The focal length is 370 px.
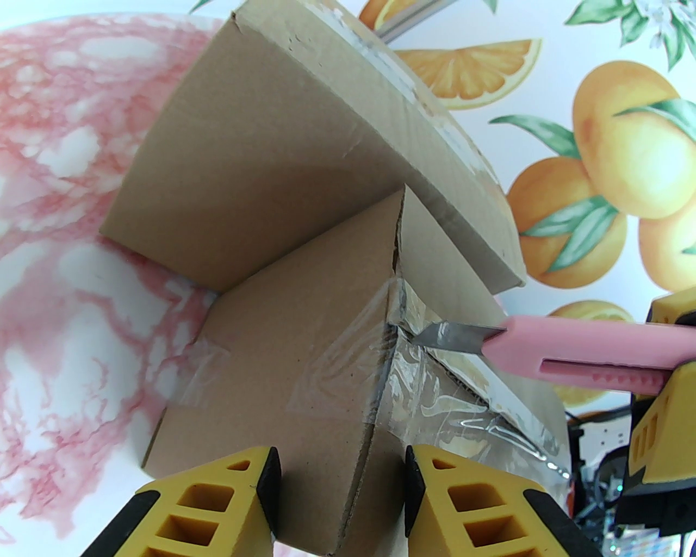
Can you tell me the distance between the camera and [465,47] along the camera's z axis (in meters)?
0.572

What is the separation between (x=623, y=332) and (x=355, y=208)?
120 millimetres

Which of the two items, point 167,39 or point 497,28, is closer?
point 167,39

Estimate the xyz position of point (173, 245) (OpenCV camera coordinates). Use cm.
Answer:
(-9.4, -2.0, 19.4)

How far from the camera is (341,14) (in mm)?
155

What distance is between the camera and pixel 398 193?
0.144 meters

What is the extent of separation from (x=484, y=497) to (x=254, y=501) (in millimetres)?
51

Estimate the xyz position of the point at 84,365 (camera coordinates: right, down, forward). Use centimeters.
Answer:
(-14.6, 4.9, 16.6)

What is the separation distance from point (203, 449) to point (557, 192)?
2.310 ft

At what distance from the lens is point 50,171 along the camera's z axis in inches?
6.88

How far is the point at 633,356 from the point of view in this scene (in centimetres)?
6.2

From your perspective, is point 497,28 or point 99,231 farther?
point 497,28

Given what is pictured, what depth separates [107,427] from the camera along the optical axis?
164mm

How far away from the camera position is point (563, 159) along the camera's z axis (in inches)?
22.10

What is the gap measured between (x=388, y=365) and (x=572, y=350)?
47 mm

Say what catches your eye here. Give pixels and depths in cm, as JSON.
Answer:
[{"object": "pink utility knife", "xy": [571, 353], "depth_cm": 7.1}]

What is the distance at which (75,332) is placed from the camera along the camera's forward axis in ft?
0.552

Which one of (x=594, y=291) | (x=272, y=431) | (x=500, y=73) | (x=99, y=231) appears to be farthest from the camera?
(x=594, y=291)
